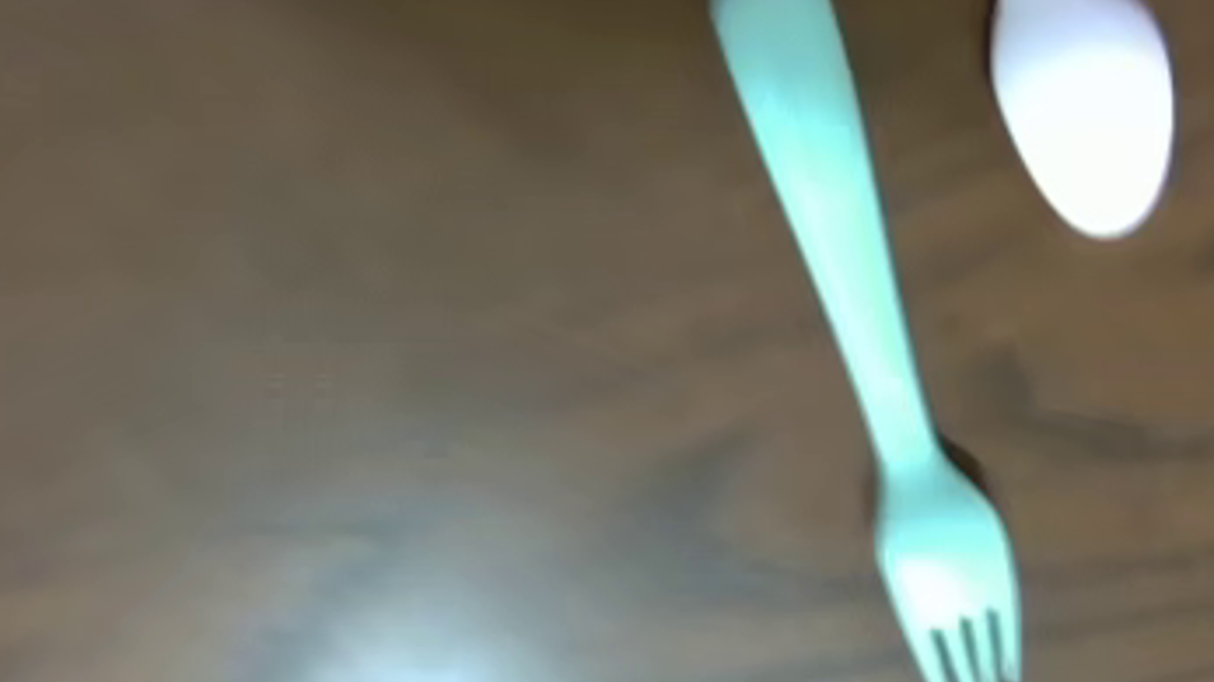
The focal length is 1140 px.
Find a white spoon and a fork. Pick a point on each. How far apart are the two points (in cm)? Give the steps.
White spoon: at (1079, 54), depth: about 22.0 cm
Fork: at (946, 550), depth: about 23.9 cm
Gap in the image plane: about 10.0 cm
Depth gap = 23.9 - 22.0 = 1.9 cm
Distance = sqrt(gap in the image plane^2 + depth gap^2) = sqrt(10.0^2 + 1.9^2) = 10.2 cm
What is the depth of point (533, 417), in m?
0.232
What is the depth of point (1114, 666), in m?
0.249
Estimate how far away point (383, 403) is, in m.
0.230
